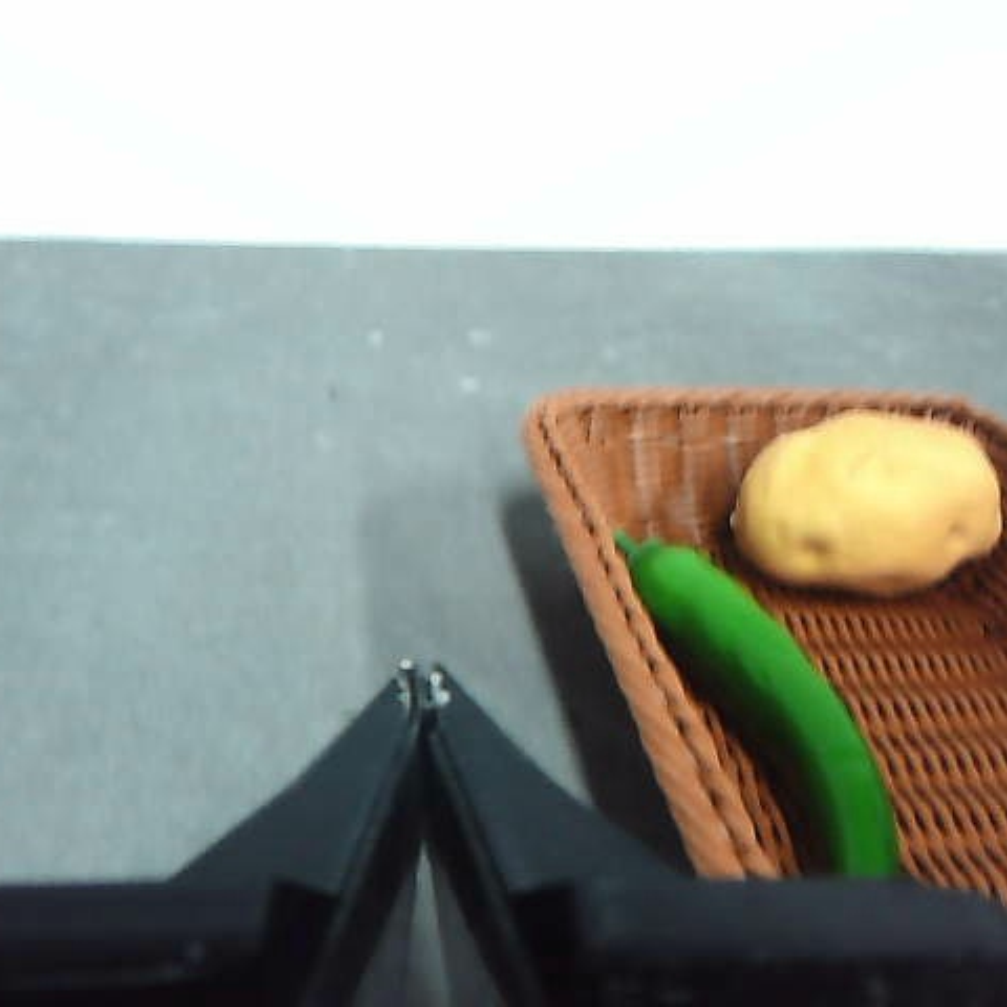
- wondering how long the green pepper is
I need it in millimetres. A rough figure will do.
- 123 mm
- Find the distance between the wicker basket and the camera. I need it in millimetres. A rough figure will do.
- 318 mm
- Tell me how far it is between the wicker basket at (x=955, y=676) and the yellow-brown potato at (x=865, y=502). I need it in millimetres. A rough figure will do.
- 65 mm
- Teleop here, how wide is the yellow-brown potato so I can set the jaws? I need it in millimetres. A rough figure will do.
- 88 mm
